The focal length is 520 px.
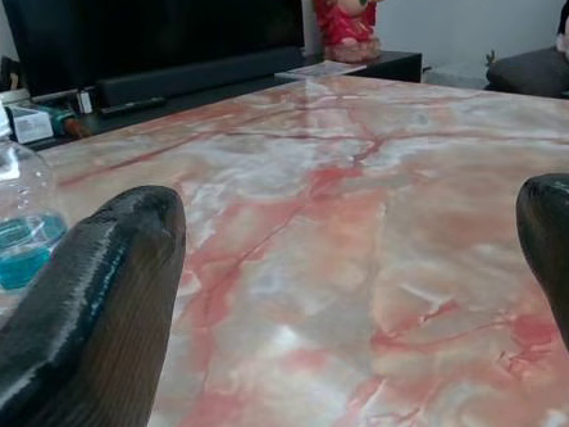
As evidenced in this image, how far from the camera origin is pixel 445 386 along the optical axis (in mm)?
245

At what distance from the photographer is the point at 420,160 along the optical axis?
0.52 m

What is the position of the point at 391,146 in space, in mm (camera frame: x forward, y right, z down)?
(571, 115, -72)

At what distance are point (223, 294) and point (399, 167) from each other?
25.3cm

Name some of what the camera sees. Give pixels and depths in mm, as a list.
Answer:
- bottle (5,216): 266 mm

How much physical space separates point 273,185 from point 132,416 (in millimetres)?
423

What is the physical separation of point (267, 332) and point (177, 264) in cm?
20.5

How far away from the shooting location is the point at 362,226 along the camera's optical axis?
401 millimetres

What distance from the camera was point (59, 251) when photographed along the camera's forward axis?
0.07 meters

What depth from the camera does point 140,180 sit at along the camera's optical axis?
53.1 centimetres

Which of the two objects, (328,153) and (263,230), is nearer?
(263,230)

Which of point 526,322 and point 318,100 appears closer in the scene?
point 526,322

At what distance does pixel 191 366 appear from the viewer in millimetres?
272

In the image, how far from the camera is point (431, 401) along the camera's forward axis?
236 millimetres

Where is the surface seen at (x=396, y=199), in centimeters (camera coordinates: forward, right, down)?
(44.5, 9.4, -1.2)

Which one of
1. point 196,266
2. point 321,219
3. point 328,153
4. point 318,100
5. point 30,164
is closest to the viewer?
point 30,164

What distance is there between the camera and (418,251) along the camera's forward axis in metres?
0.36

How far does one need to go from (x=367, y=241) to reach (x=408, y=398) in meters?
0.15
